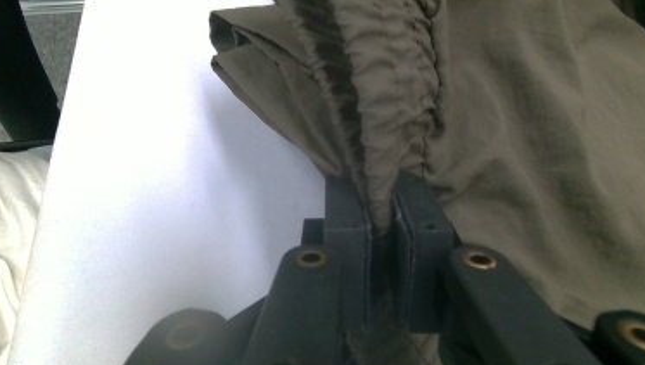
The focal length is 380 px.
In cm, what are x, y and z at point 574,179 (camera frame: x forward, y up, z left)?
(14.8, 0.1, -10.3)

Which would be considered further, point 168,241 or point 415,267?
point 168,241

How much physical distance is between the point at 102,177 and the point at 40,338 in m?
0.06

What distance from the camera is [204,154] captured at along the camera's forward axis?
0.515 ft

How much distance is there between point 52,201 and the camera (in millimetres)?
143

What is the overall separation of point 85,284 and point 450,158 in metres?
0.14

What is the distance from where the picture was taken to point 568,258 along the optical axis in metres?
0.14

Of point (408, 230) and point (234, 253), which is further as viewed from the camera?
point (234, 253)

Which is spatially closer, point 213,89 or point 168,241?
point 168,241

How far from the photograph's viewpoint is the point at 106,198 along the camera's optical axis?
5.73 inches

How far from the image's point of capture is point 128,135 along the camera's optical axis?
0.16 metres

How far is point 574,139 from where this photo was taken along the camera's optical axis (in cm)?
15.1

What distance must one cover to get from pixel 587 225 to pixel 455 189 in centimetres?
5.9

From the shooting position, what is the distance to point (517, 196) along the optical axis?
0.446 ft

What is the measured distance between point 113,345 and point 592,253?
6.81 inches

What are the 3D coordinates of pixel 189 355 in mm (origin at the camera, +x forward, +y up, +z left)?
(53, -24, 18)

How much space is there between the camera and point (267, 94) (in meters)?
0.11

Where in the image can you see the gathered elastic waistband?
[388, 75]
